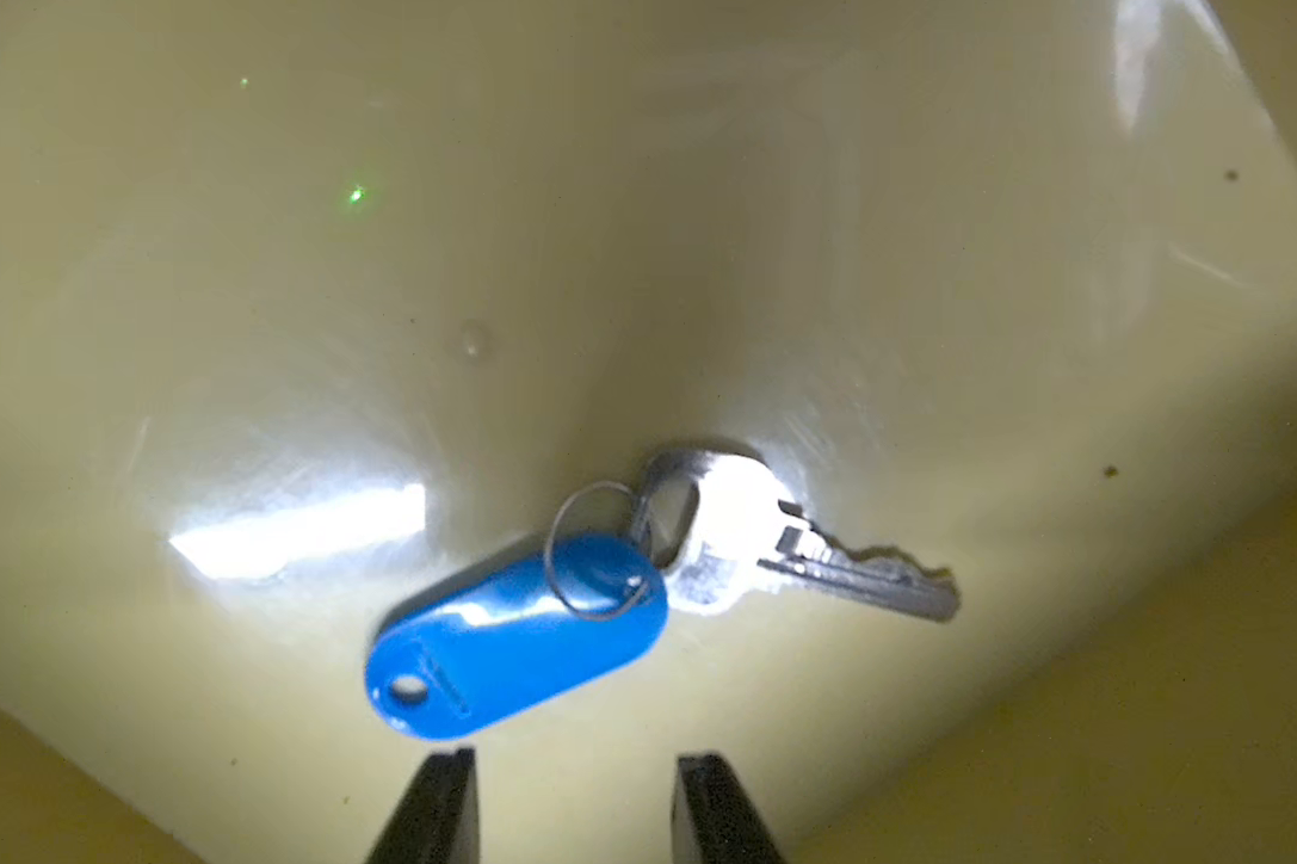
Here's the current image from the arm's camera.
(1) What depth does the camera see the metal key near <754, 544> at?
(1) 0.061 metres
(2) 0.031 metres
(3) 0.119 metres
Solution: (3)
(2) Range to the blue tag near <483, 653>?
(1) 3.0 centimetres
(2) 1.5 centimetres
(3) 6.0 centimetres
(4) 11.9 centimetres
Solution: (4)
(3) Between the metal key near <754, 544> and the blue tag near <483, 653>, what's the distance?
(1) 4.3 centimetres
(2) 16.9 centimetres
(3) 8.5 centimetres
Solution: (1)
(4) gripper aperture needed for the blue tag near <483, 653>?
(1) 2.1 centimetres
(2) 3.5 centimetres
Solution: (1)
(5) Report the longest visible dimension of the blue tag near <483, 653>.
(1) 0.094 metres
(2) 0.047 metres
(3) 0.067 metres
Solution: (2)
